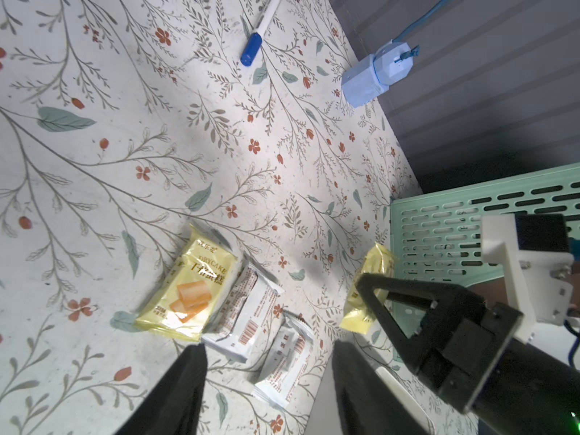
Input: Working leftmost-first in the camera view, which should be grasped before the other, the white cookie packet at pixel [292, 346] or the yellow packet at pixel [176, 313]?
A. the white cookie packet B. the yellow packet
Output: B. the yellow packet
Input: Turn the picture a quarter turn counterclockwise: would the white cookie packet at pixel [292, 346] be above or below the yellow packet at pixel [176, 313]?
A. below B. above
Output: B. above
